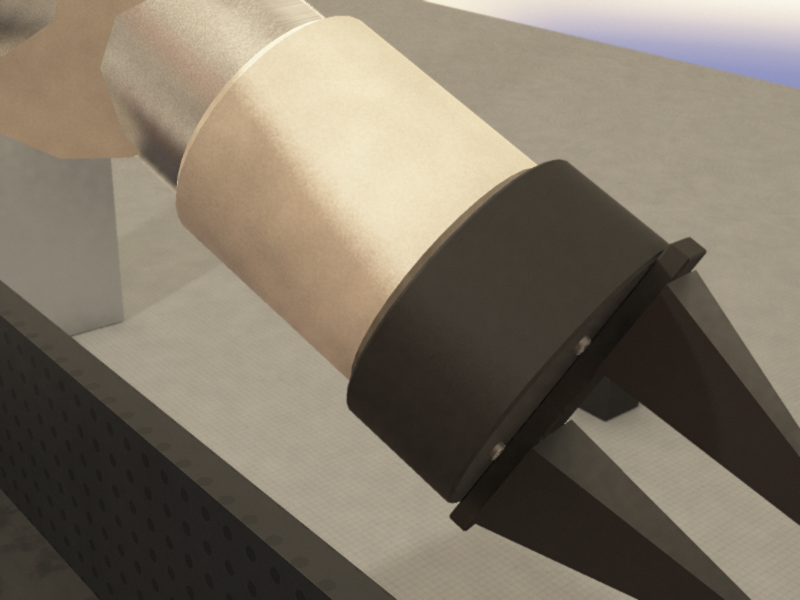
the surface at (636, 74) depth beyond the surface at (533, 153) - 0.97 m
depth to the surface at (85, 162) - 2.21 m
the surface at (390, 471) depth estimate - 1.90 m
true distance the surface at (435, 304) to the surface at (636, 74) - 4.42 m
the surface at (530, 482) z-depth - 0.28 m
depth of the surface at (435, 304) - 0.26 m
